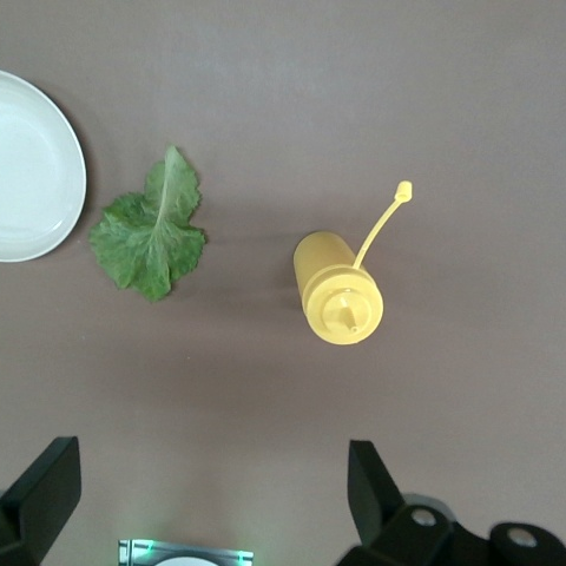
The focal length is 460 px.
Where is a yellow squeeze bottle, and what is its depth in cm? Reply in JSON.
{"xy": [342, 300], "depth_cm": 35.6}
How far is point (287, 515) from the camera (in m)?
0.639
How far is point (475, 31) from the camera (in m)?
0.445
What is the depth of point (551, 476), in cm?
60.5
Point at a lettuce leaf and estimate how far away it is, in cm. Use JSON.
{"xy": [145, 242], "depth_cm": 50.6}
